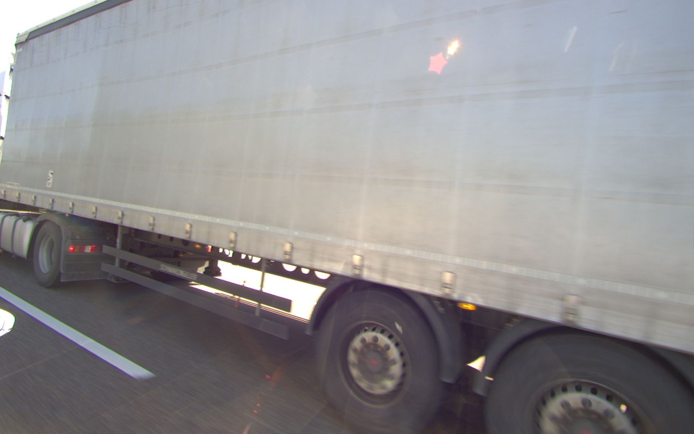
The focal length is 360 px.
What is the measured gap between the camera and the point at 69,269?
4979mm

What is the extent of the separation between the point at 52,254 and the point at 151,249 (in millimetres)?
1564

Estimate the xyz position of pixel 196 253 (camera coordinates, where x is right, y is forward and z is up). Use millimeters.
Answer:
(-1900, 4470, -321)

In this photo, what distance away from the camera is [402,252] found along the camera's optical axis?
231 centimetres

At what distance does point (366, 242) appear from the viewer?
2500mm

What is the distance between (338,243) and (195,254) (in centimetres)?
248

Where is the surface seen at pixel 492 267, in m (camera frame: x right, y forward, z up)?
(0.81, 2.02, -0.22)

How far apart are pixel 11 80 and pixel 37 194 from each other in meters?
2.81

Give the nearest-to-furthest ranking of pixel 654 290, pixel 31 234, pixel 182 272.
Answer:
pixel 654 290, pixel 182 272, pixel 31 234

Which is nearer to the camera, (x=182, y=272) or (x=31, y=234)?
(x=182, y=272)

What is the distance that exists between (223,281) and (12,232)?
3.72 m

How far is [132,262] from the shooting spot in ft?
15.8

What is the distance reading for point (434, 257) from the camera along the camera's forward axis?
2.17 metres

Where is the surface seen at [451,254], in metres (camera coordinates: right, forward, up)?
(0.62, 2.15, -0.16)

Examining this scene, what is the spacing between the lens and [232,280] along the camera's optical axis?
21.1 feet

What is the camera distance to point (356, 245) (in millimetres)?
2551

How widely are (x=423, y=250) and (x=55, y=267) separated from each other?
18.5ft

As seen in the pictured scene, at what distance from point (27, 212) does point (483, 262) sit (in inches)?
324

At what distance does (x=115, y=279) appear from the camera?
4.56 meters

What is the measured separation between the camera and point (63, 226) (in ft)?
18.9

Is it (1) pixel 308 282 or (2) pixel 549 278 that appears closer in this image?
(2) pixel 549 278

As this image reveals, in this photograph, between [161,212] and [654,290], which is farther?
[161,212]

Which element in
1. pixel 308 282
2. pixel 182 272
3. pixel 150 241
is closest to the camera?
pixel 308 282
